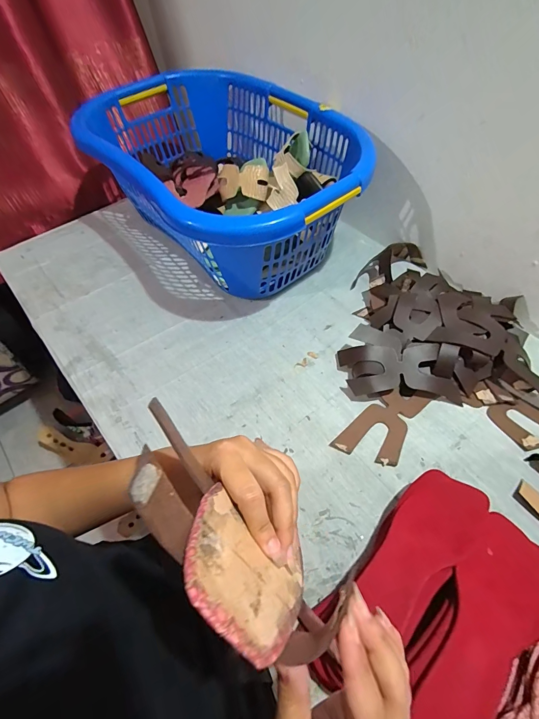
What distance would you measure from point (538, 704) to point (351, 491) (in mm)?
254

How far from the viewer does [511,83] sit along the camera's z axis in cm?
45.5

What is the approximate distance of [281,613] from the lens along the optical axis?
180 mm

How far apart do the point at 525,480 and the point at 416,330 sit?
26.2 cm

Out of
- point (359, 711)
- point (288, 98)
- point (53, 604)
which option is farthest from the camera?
point (288, 98)

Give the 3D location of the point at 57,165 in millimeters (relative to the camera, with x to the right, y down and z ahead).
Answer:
(-552, -505, 901)

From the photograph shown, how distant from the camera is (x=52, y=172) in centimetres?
89.8

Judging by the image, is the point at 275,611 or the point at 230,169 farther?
the point at 230,169

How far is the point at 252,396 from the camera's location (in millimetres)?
575

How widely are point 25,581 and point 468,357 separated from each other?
591 millimetres

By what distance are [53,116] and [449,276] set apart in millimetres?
980

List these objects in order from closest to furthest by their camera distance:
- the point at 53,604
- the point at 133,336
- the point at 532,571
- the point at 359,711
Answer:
the point at 359,711 → the point at 53,604 → the point at 532,571 → the point at 133,336

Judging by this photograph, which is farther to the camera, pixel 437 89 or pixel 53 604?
pixel 437 89

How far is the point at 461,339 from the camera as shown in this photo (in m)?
0.56

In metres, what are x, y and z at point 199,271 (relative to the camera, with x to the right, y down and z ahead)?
(-0.153, -0.191, 0.753)

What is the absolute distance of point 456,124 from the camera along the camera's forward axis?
0.53 m

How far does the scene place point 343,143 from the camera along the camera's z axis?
659 millimetres

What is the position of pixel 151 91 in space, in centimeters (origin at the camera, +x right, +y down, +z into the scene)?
(-26.9, -61.2, 79.0)

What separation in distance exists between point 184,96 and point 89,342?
0.64 m

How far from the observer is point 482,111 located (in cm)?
49.4

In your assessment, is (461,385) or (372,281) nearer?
(461,385)

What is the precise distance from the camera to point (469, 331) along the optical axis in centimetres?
56.4

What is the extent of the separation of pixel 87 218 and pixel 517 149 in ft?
2.94
